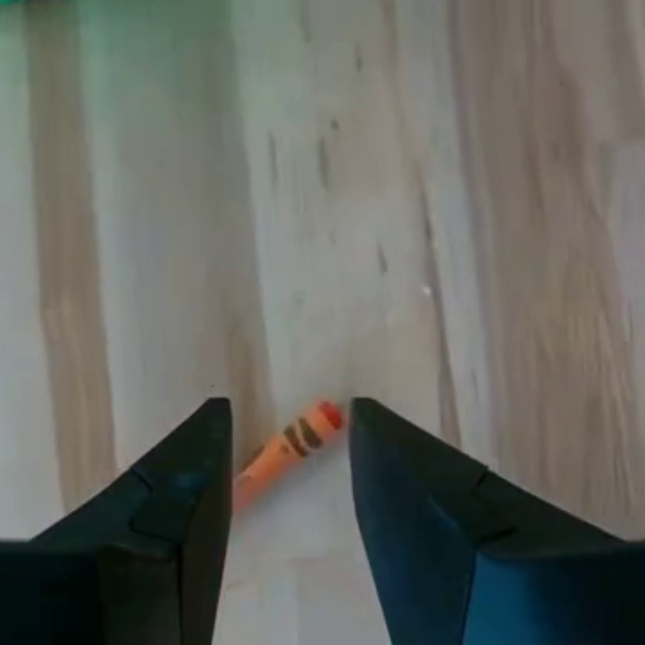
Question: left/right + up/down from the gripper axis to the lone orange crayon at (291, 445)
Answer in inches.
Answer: Right by 0.1in; down by 0.9in.

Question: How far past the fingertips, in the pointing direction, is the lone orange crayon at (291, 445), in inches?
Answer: 1.2in.

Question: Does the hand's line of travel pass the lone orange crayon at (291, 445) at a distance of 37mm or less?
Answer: Yes.

